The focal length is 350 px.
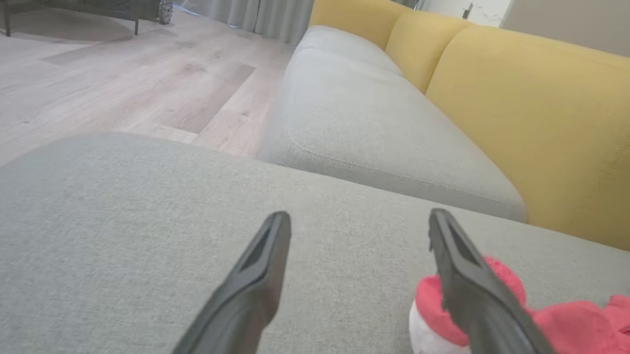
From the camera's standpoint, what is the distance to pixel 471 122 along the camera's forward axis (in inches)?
44.26

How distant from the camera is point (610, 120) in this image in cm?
61.0

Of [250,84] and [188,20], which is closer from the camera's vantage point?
[250,84]

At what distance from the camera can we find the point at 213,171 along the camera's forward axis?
40.9 cm

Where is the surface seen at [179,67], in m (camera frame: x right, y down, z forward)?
(-0.706, -0.575, 1.958)

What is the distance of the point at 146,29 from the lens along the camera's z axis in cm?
248.5

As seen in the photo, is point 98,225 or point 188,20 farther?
point 188,20

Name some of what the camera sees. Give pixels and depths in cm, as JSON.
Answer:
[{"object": "yellow-backed sofa", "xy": [544, 96], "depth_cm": 80.8}, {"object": "garment", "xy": [587, 348], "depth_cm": 20.8}]

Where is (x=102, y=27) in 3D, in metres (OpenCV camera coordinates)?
(-1.240, -0.878, 2.209)

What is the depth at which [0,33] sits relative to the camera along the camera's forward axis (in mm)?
1660

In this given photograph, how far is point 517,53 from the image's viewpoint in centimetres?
99.3

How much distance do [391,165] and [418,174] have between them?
5.7cm

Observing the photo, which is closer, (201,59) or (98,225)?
(98,225)

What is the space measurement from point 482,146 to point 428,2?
257.1 cm

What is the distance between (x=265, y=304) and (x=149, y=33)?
2.737 m

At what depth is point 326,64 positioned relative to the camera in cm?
121.6

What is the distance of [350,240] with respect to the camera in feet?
1.125

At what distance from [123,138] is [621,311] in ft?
1.832
